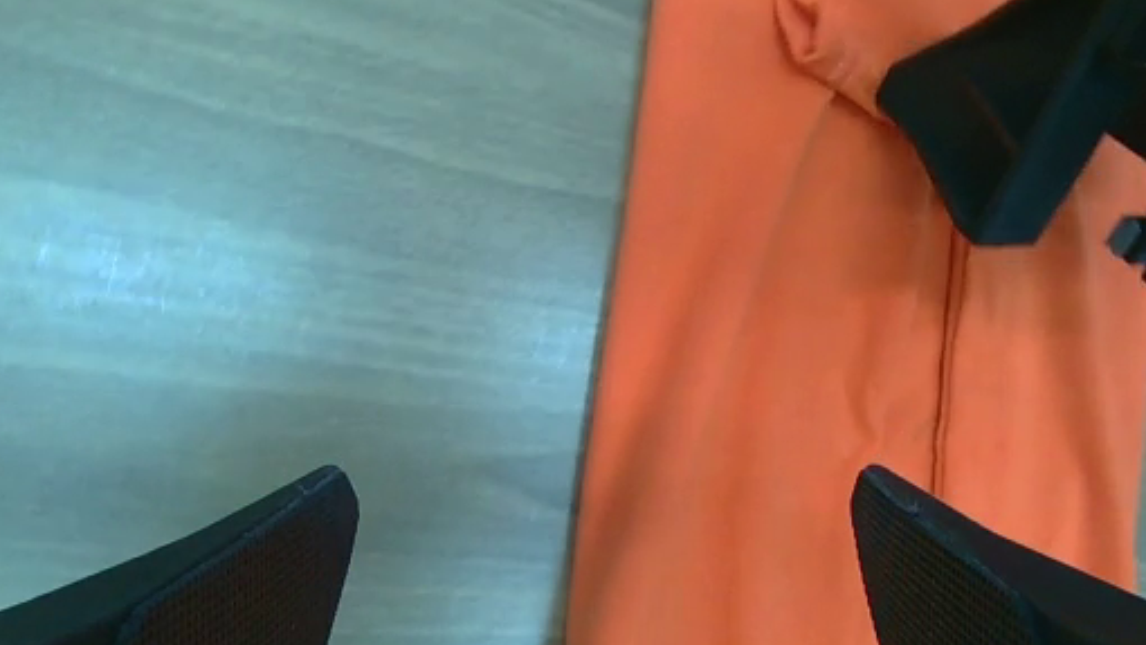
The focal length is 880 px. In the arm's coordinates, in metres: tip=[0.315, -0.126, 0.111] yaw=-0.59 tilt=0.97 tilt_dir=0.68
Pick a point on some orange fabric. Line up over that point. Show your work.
Orange fabric: at (812, 333)
Where the gripper would land: (469, 461)
Gap right in the image: about 0.104 m
Gap up in the image: about 0.037 m
Image right, in the arm's axes = (cos(yaw), sin(yaw)) = (cos(-0.59), sin(-0.59)) = (0.831, -0.556)
Image up, in the arm's axes = (-sin(yaw), cos(yaw)) = (0.556, 0.831)
Move = gap right * image right + gap up * image up = 0.104 * (0.831, -0.556) + 0.037 * (0.556, 0.831) = (0.107, -0.027) m
New position = tip + move = (0.315, -0.126) + (0.107, -0.027) = (0.422, -0.153) m
Distance to move = sqrt(0.107^2 + (-0.027)^2) = 0.110 m
Lined up before the move (within 0.02 m)? 0.110 >= 0.02, so no
